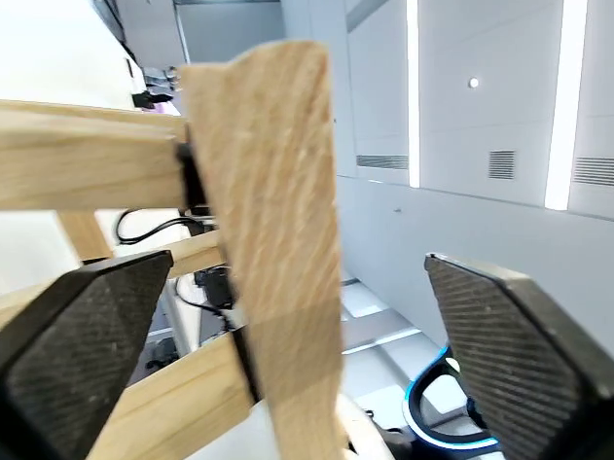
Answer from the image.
How far apart, point to point, are the surface at [479, 385] and the surface at [17, 155]?
About 12.6 centimeters apart.
Camera distance of the surface at [316, 46]?
That's 6.7 centimeters.
What distance separates the surface at [295, 258] from the camera?
7.7 centimeters, roughly.
Report the depth value at the surface at [207, 151].
I'd estimate 6.4 centimeters.
Give an estimate of the distance between the surface at [494, 332] and the surface at [295, 258].
Close to 4.8 centimeters.
Where along the depth axis is the surface at [17, 155], counting from the camera?
That's 7.4 centimeters.
Can you tell how far the surface at [129, 194] is from the camera?
Looks like 9.0 centimeters.
